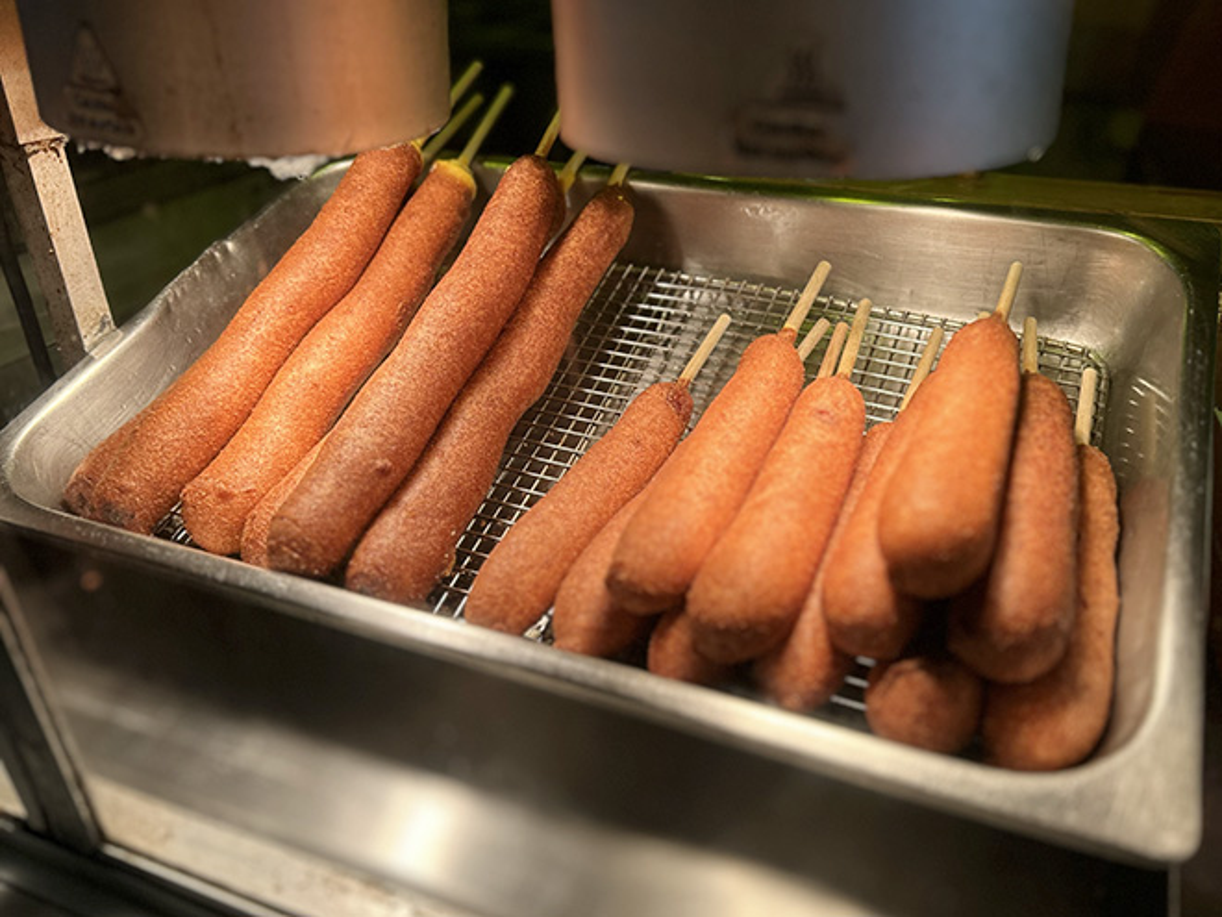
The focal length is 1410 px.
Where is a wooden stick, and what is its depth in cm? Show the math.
Pixel: (922, 365)
Edges: (902, 408), (941, 328)
Size in pixels = sqrt((941 - 902)^2 + (408 - 328)^2) = 89 px
Real size: about 3.5 cm
Depth = focal length * real size / size in pixels = 1410 * 3.5 / 89 = 55.4 cm
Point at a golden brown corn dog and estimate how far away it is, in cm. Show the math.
Pixel: (419, 378)
Edges: (289, 571), (552, 175)
Size in pixels = sqrt((552 - 289)^2 + (571 - 175)^2) = 475 px
Real size: about 19.0 cm
Depth = focal length * real size / size in pixels = 1410 * 19.0 / 475 = 56.4 cm
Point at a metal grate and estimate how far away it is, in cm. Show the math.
Pixel: (652, 352)
Edges: (163, 523), (1074, 345)
Size in pixels = sqrt((1074 - 163)^2 + (523 - 345)^2) = 928 px
Real size: about 42.3 cm
Depth = focal length * real size / size in pixels = 1410 * 42.3 / 928 = 64.3 cm
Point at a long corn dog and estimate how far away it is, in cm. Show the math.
Pixel: (487, 414)
Edges: (376, 595), (624, 191)
Size in pixels = sqrt((624 - 376)^2 + (595 - 191)^2) = 474 px
Real size: about 19.2 cm
Depth = focal length * real size / size in pixels = 1410 * 19.2 / 474 = 57.1 cm
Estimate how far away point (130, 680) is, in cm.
55.1
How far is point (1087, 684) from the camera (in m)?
0.456
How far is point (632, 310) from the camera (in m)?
0.685
